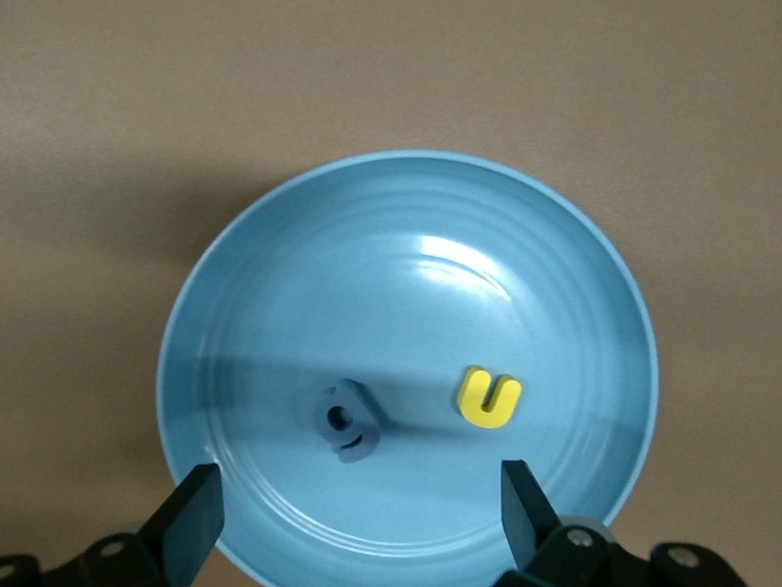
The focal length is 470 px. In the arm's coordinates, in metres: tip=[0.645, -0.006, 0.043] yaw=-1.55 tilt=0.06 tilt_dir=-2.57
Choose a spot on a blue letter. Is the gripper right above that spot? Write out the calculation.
Blue letter: pixel (345, 421)
Going straight down, the gripper lands at: (364, 423)
Gap right in the image ≈ -0.008 m
Gap up in the image ≈ -0.001 m
Image right, in the arm's axes = (cos(yaw), sin(yaw)) = (cos(-1.55), sin(-1.55)) = (0.021, -1.000)
Image up, in the arm's axes = (-sin(yaw), cos(yaw)) = (1.000, 0.021)
Move = gap right × image right + gap up × image up = -0.008 × (0.021, -1.000) + (-0.001) × (1.000, 0.021) = (-0.001, 0.008) m
New position = tip + move = (0.645, -0.006) + (-0.001, 0.008) = (0.644, 0.002) m
Length of the move = √((-0.001)² + 0.008²) = 0.008 m
Lined up (within 0.02 m)? 0.008 < 0.02, so yes
